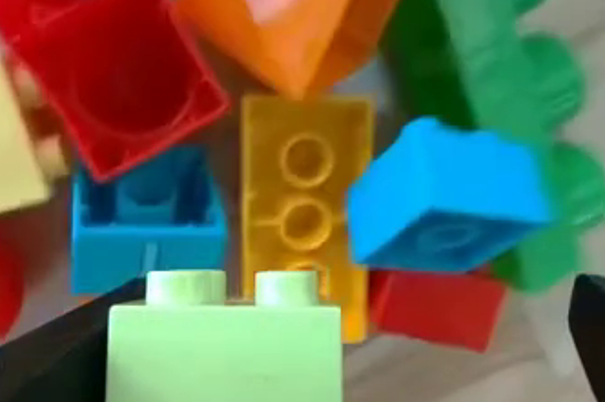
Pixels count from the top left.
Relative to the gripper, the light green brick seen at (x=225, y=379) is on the left.
